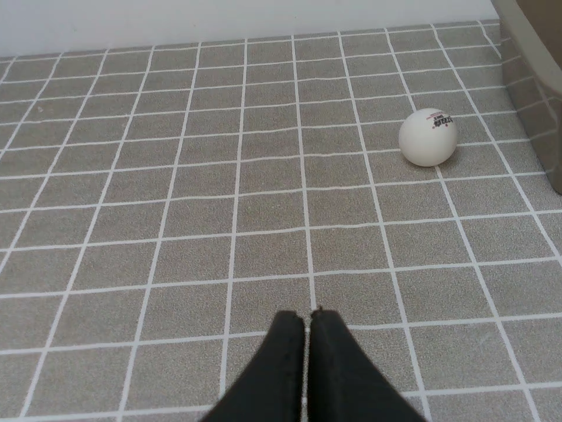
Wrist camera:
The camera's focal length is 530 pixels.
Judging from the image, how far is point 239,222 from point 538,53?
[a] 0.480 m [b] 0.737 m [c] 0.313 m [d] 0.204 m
d
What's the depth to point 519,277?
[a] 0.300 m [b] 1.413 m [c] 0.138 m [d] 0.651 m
a
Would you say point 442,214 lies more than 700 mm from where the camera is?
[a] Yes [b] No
b
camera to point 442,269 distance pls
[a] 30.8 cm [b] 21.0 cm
a
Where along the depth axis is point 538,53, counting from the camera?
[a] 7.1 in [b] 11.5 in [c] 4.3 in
b
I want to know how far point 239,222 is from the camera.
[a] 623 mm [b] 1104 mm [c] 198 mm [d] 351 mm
d
